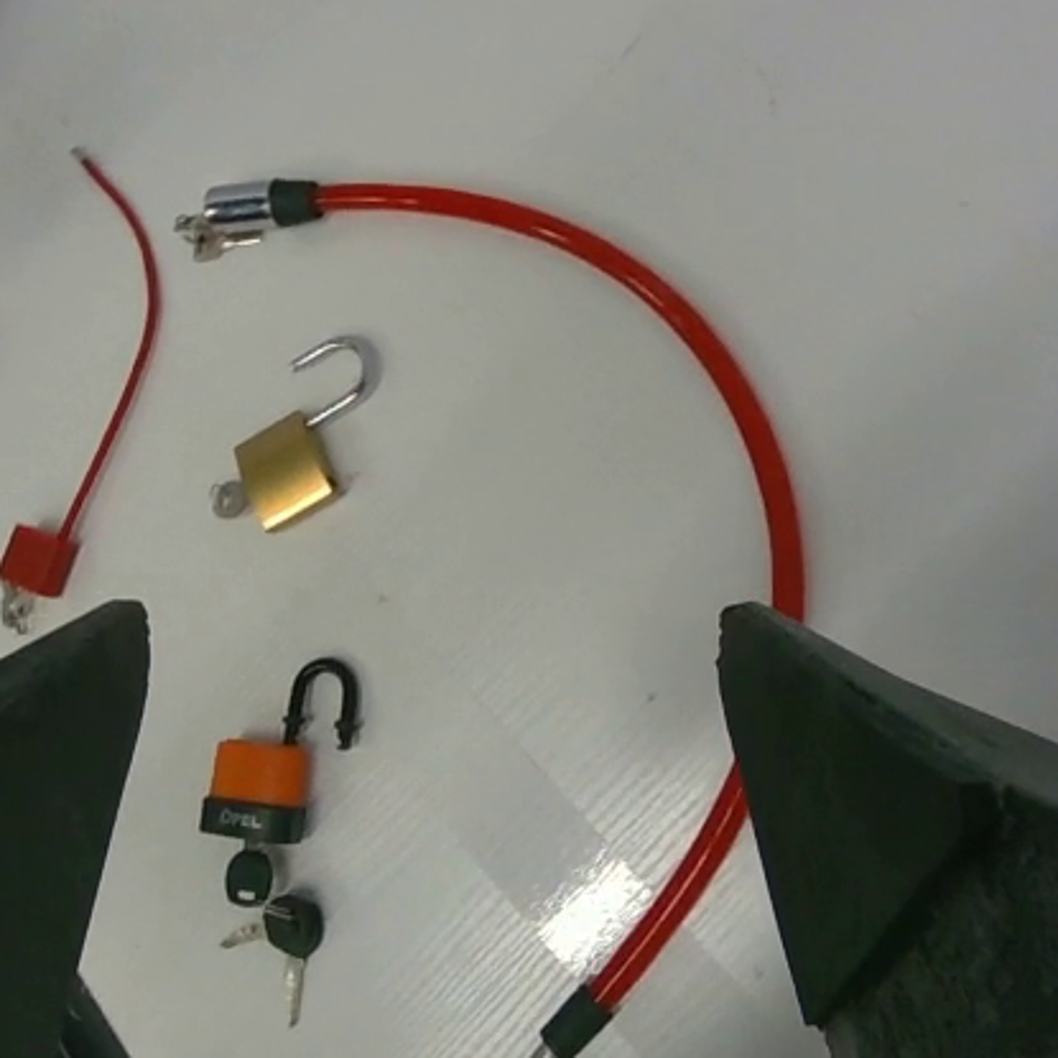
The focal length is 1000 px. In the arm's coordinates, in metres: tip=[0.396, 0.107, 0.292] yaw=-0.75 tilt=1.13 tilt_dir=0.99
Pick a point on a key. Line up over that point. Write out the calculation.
Key: pixel (294, 926)
Where the gripper would land: (675, 696)
Error right in the picture ≈ -0.165 m
Error up in the picture ≈ -0.097 m
Picture right, in the arm's axes = (cos(yaw), sin(yaw)) = (cos(-0.75), sin(-0.75)) = (0.732, -0.682)
Picture up, in the arm's axes = (-sin(yaw), cos(yaw)) = (0.682, 0.732)
Move = error right × picture right + error up × picture up = -0.165 × (0.732, -0.682) + (-0.097) × (0.682, 0.732) = (-0.187, 0.042) m
Target = tip + move = (0.396, 0.107) + (-0.187, 0.042) = (0.209, 0.149) m
Length of the move = √((-0.187)² + 0.042²) = 0.192 m
Lined up already (within 0.02 m)? 0.192 ≥ 0.02, so no
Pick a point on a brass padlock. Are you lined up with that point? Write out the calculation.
Brass padlock: pixel (284, 465)
Where the gripper would land: (675, 696)
Error right in the picture ≈ -0.175 m
Error up in the picture ≈ 0.110 m
Picture right, in the arm's axes = (cos(yaw), sin(yaw)) = (cos(-0.75), sin(-0.75)) = (0.732, -0.682)
Picture up, in the arm's axes = (-sin(yaw), cos(yaw)) = (0.682, 0.732)
Move = error right × picture right + error up × picture up = -0.175 × (0.732, -0.682) + 0.110 × (0.682, 0.732) = (-0.053, 0.200) m
Target = tip + move = (0.396, 0.107) + (-0.053, 0.200) = (0.343, 0.307) m
Length of the move = √((-0.053)² + 0.200²) = 0.207 m
Lined up (within 0.02 m)? 0.207 ≥ 0.02, so no
